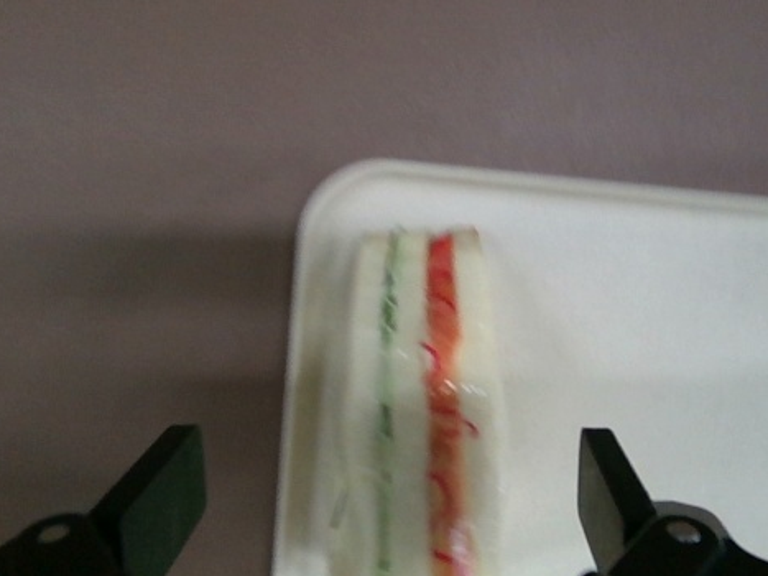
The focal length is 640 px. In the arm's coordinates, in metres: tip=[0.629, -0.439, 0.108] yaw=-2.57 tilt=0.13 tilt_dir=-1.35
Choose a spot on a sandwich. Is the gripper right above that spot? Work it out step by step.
Sandwich: at (413, 422)
Spot straight below the gripper: (399, 384)
Offset right in the picture ≈ 0.004 m
Offset up in the picture ≈ -0.010 m
Picture right, in the arm's axes = (cos(yaw), sin(yaw)) = (cos(-2.57), sin(-2.57)) = (-0.841, -0.541)
Picture up, in the arm's axes = (-sin(yaw), cos(yaw)) = (0.541, -0.841)
Move = offset right · picture right + offset up · picture up = 0.004 · (-0.841, -0.541) + (-0.010) · (0.541, -0.841) = (-0.009, 0.006) m
New position = tip + move = (0.629, -0.439) + (-0.009, 0.006) = (0.620, -0.433) m
Distance to move = √((-0.009)² + 0.006²) = 0.011 m
Lined up (within 0.02 m)? 0.011 < 0.02, so yes
